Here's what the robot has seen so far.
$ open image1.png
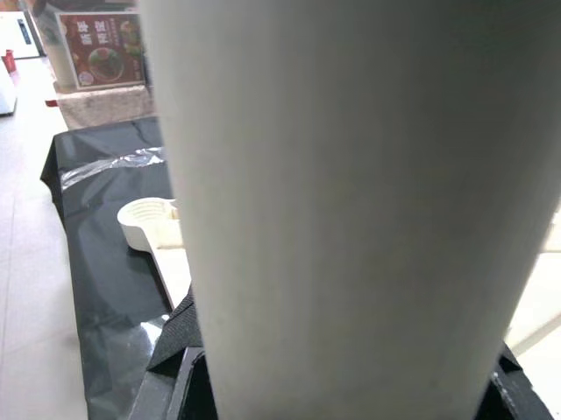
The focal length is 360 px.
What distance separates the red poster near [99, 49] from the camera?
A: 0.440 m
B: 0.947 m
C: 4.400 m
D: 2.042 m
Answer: B
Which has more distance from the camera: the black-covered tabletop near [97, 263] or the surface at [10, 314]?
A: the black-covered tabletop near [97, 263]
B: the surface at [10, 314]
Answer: B
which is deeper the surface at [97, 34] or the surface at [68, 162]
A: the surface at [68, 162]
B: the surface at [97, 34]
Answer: B
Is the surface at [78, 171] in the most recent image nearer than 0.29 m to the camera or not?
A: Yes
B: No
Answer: B
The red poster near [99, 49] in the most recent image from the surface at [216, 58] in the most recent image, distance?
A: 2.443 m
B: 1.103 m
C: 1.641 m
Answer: B
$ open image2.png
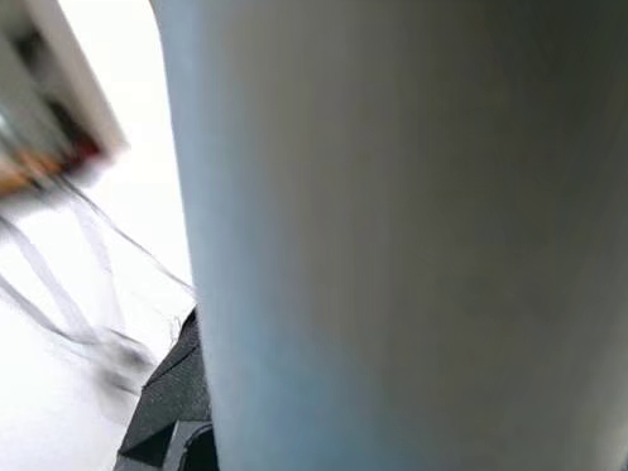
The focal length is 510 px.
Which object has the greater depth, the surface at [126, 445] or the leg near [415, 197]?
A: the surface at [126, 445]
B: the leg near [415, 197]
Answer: A
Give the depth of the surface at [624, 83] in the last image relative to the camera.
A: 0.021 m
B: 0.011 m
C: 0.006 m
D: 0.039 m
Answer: D
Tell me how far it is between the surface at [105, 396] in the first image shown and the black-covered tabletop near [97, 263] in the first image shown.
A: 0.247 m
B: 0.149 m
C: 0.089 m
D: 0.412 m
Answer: B
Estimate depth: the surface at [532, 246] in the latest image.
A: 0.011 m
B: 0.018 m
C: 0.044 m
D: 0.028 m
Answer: C
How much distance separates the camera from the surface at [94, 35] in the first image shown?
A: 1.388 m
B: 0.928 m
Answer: B
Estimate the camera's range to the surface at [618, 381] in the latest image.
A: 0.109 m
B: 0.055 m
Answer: B
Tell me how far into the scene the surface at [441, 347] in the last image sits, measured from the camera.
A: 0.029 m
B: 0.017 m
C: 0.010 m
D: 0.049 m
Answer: D
